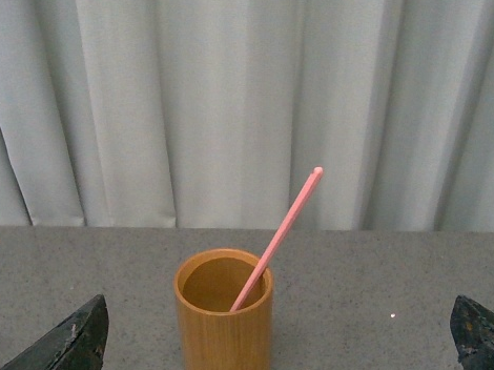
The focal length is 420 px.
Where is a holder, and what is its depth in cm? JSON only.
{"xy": [224, 338], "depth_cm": 32.6}
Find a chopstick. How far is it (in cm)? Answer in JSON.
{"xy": [279, 237], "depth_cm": 34.0}
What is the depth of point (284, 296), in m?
0.510
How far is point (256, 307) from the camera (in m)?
0.322
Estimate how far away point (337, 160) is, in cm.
59.9
